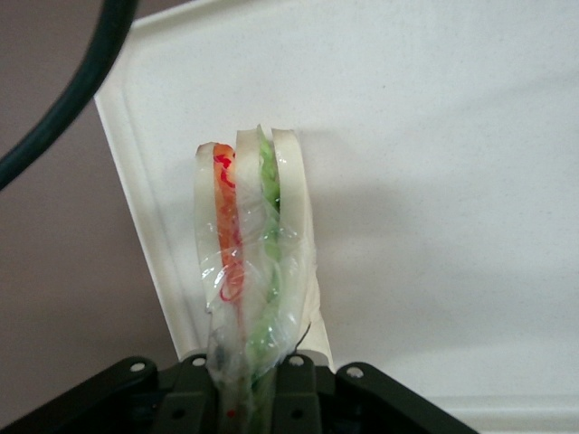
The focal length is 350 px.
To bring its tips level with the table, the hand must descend 5.8 centimetres.
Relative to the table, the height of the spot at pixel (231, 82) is 0.0 centimetres.
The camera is 19.5 centimetres above the table.
